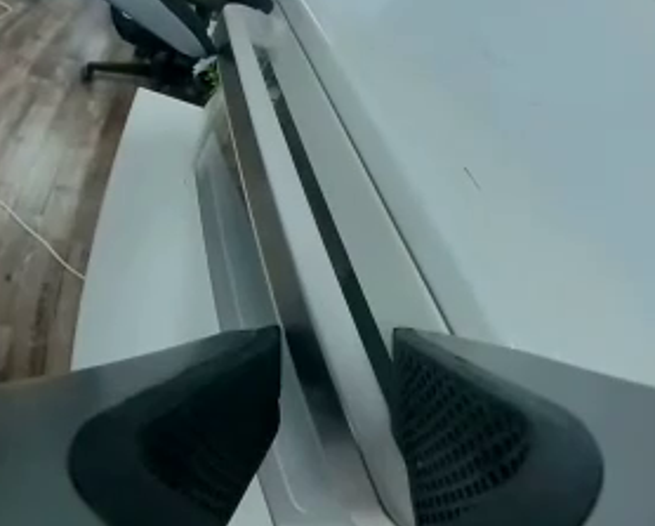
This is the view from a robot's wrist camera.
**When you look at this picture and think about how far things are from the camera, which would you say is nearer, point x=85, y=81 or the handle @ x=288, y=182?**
The handle @ x=288, y=182

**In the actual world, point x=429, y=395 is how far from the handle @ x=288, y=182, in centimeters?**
About 8.2 cm

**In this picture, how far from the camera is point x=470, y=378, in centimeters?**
About 7.3 cm

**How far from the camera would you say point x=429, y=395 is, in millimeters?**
About 87 mm

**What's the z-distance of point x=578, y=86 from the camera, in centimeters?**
About 46.4 cm

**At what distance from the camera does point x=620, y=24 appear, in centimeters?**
About 38.9 cm

